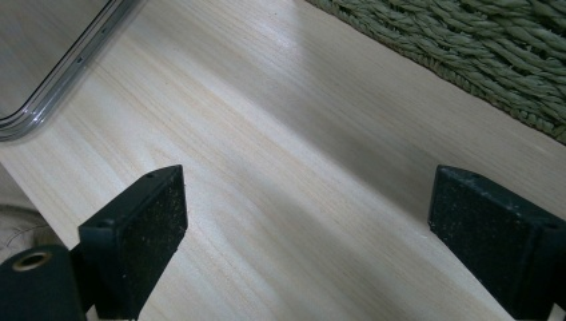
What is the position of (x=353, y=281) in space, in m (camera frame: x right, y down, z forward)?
(0.029, 0.050, 0.119)

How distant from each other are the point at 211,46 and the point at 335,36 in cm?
6.7

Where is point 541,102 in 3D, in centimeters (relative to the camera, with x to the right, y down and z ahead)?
(9.5, -2.1, 10.6)

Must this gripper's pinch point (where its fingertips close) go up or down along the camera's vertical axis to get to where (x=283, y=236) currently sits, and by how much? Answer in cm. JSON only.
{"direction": "down", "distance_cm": 2.7}

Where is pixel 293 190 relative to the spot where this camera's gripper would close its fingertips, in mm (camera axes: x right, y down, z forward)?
(-4, 7, 20)

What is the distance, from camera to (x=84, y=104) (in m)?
0.165

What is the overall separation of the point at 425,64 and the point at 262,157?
3.37 inches

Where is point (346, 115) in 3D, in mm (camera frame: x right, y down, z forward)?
(30, -21, 136)

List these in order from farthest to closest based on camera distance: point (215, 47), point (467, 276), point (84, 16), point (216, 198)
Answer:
point (84, 16)
point (215, 47)
point (216, 198)
point (467, 276)

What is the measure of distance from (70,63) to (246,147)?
0.126 m

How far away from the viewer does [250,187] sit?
13.6cm

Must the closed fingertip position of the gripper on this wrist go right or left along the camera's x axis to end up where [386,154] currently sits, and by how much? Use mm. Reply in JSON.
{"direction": "right", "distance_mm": 37}

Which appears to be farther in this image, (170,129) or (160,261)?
(170,129)

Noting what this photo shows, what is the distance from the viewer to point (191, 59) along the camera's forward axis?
16.0 centimetres

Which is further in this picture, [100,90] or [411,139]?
[100,90]

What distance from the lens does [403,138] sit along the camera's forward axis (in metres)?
0.129

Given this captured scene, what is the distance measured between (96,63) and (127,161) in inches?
2.67

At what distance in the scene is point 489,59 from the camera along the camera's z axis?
105mm

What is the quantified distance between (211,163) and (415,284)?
0.104 meters

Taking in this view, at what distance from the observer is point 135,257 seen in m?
0.065

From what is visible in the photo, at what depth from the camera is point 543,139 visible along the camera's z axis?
0.390 ft

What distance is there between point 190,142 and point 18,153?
0.106m

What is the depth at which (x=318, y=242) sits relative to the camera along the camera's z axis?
0.410 ft

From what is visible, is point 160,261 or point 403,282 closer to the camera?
point 160,261

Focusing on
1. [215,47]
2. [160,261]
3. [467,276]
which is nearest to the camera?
[160,261]

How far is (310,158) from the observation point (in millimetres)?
134

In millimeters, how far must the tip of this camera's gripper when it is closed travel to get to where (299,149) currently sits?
27
